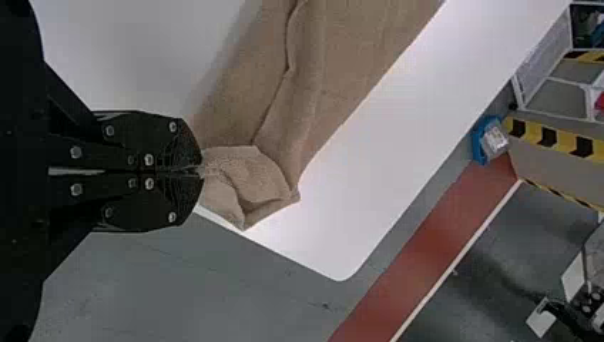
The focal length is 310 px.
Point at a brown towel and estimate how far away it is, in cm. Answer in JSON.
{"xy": [319, 47], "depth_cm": 35.1}
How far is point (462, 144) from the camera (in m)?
2.091
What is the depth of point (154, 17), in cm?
28.3
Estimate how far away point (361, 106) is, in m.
0.446
